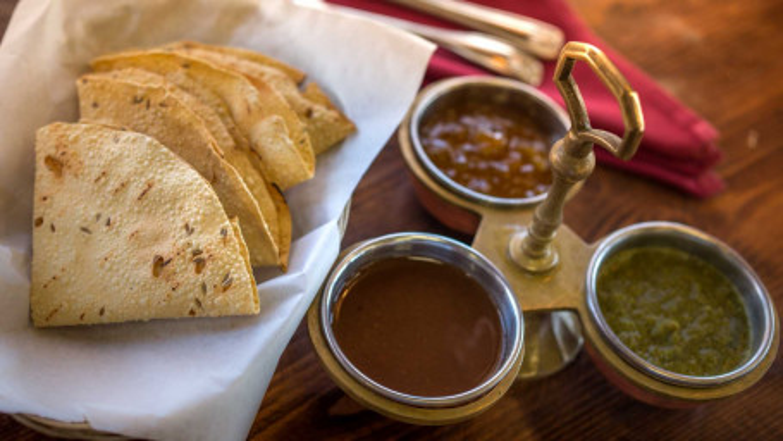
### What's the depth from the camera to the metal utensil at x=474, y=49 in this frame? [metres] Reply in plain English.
Relative to the camera, the metal utensil at x=474, y=49 sits at a depth of 0.63 metres.

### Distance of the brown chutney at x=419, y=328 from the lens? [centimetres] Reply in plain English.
The brown chutney at x=419, y=328 is at a depth of 49 centimetres.

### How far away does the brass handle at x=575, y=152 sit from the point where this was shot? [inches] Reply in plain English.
In this image, the depth of the brass handle at x=575, y=152 is roughly 18 inches.

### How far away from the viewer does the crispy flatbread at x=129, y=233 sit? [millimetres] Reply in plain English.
Along the camera's viewing axis, the crispy flatbread at x=129, y=233 is 468 millimetres out.

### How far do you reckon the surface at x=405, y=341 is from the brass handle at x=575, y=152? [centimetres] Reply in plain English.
Between the surface at x=405, y=341 and the brass handle at x=575, y=152, the distance is 11 centimetres.

